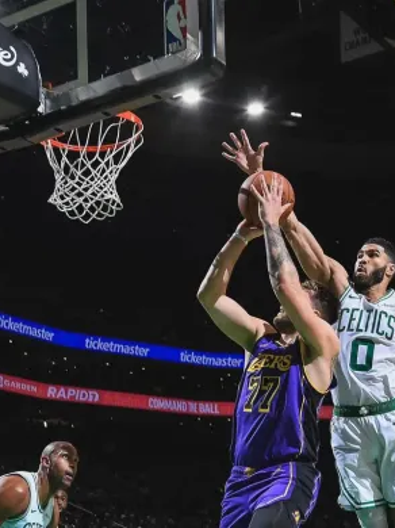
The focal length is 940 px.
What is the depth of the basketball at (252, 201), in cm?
452.3
